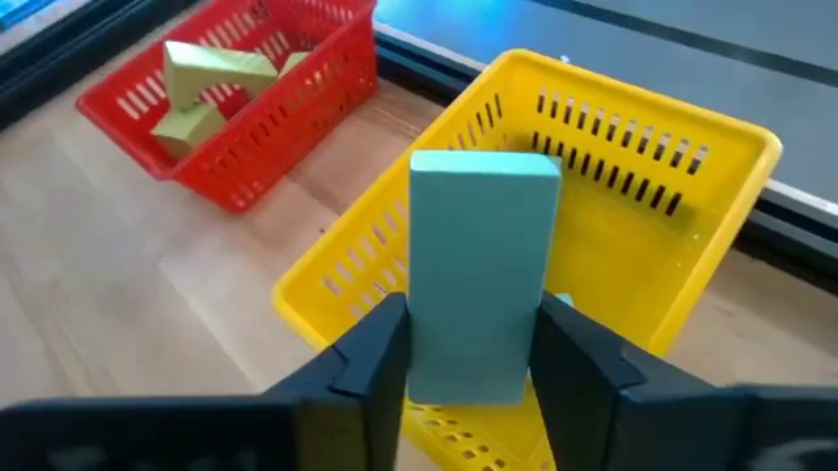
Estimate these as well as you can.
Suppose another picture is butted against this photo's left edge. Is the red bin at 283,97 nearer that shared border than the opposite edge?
yes
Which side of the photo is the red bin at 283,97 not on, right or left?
right
